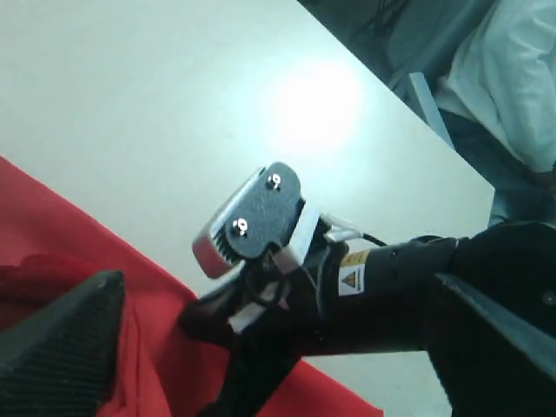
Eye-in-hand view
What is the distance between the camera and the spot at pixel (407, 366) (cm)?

about 43.3 cm

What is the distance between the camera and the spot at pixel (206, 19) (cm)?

about 52.2 cm

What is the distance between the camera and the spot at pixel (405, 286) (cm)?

about 20.3 cm

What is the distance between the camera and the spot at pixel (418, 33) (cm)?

about 146.0 cm

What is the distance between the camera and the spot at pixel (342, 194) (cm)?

about 50.3 cm

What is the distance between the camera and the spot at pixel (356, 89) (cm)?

about 61.7 cm

